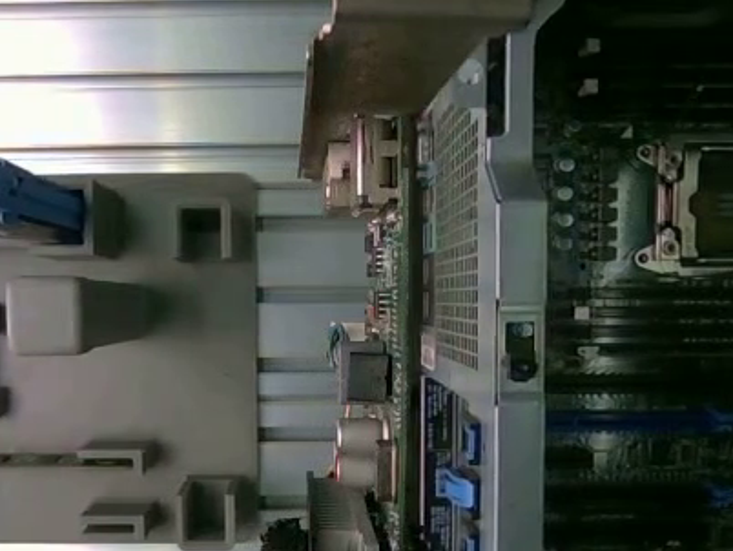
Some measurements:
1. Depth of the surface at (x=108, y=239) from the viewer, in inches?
about 14.8 in
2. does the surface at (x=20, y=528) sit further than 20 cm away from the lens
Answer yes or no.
yes
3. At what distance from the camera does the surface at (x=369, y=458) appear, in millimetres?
about 143 mm
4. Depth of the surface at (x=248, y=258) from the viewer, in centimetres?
about 39.8 cm
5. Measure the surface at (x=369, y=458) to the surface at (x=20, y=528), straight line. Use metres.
about 0.327 m
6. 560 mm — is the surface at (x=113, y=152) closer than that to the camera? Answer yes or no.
yes
